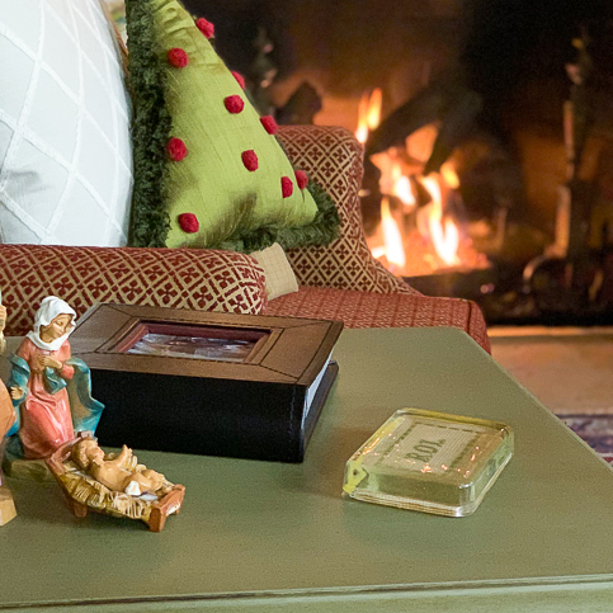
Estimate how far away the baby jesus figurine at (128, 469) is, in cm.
69.8
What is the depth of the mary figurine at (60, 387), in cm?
75.0
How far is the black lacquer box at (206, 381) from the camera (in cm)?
79.4
